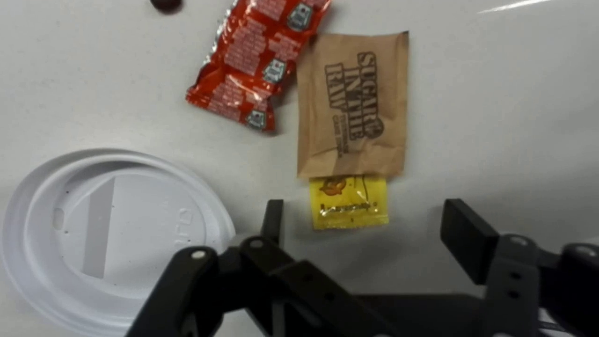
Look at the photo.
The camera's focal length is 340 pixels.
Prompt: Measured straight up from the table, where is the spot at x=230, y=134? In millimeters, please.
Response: Approx. 0 millimetres.

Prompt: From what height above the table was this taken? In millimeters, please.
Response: Approx. 155 millimetres.

